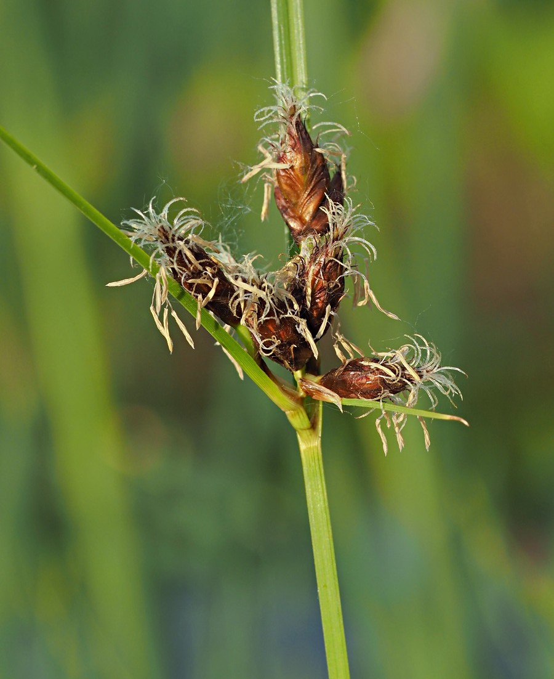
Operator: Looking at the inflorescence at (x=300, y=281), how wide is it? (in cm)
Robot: It measures about 3.9 cm.
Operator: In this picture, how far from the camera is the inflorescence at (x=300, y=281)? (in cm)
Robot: Looks like 11.8 cm.
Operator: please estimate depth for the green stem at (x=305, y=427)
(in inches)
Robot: Depth: 4.7 in.
